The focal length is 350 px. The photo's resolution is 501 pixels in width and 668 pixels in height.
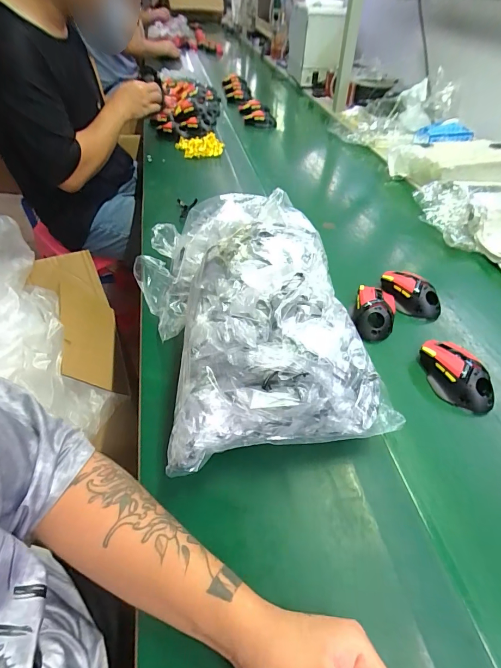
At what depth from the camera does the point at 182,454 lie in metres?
0.376

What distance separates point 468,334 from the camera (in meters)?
0.552

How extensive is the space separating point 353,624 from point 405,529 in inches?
5.05

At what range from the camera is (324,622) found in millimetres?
281

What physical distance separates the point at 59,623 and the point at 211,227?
52.1 centimetres

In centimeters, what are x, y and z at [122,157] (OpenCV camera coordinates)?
(-38.9, -53.6, 107.7)

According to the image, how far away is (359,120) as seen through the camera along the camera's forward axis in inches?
43.63

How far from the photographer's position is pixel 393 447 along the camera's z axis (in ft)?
1.486

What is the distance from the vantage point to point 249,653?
260 mm

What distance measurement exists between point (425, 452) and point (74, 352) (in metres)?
0.867

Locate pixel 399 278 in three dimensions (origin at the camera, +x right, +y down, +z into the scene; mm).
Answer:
(259, -97, 616)

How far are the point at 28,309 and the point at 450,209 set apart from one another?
0.932m

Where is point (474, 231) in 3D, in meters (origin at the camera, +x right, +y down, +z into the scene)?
(0.452, -0.207, 0.716)

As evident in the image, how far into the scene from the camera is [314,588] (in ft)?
1.116

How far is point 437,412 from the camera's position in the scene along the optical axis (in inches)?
19.06

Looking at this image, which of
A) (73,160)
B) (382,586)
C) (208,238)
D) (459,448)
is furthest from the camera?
(73,160)

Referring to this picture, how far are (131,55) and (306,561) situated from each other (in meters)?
2.090

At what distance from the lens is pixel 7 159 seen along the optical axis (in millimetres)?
902

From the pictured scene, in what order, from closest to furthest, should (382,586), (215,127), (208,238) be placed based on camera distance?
(382,586) → (208,238) → (215,127)

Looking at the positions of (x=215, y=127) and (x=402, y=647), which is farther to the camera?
(x=215, y=127)

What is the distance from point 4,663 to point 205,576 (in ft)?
0.506

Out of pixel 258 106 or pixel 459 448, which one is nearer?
pixel 459 448

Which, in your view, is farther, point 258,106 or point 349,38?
point 258,106
